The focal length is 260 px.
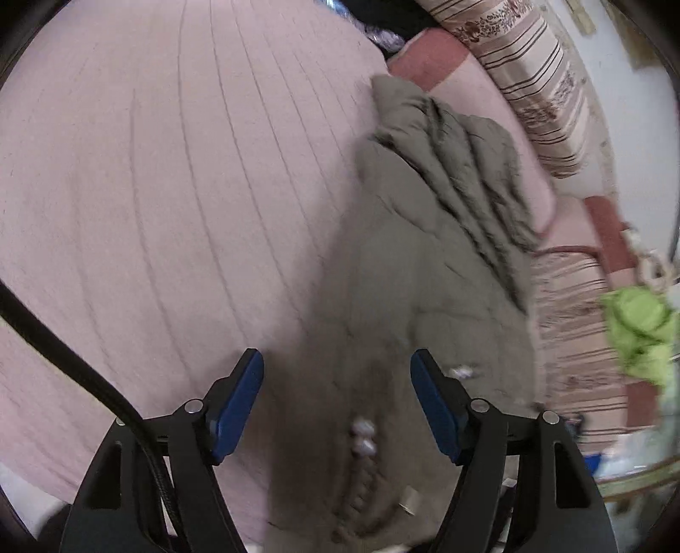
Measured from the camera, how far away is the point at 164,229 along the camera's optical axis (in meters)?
0.102

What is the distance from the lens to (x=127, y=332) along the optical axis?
0.082 m

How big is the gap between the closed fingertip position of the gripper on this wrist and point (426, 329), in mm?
76

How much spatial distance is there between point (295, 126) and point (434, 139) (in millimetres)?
161

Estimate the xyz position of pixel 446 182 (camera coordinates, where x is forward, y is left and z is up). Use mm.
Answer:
(256, -119, 112)

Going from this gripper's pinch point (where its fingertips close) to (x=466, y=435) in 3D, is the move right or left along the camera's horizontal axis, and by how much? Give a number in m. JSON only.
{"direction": "right", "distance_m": 0.039}

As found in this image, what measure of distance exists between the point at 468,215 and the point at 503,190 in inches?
3.43

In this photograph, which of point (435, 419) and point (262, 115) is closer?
point (435, 419)

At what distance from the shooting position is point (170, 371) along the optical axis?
0.091m

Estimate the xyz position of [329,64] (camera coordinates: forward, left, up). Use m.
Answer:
(0.253, 0.013, 0.287)

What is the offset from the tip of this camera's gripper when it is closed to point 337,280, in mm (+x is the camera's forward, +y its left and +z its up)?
(10, 1, 37)

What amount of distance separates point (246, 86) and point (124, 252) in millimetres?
162

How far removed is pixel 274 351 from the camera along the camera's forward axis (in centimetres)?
12.7

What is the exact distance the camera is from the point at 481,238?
31.3cm

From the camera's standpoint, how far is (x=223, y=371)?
108 millimetres

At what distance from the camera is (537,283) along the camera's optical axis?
0.801 meters

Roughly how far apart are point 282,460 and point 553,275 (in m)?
1.083

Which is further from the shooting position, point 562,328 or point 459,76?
point 562,328

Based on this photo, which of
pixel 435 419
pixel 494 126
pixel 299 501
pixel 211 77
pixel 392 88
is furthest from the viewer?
pixel 494 126

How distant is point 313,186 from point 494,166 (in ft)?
0.887

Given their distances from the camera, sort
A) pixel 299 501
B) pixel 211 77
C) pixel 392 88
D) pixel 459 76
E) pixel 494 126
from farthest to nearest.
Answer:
pixel 459 76 → pixel 494 126 → pixel 392 88 → pixel 211 77 → pixel 299 501

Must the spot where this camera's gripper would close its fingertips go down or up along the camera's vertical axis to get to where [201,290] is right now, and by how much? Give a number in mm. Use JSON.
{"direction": "up", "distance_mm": 32}

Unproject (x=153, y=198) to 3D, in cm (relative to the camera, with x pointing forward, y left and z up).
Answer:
(10.0, 9.1, 4.2)

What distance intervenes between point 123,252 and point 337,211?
0.143 meters

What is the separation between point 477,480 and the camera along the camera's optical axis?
42 mm

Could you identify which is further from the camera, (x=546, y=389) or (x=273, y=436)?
(x=546, y=389)

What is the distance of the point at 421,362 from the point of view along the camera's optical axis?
0.098m
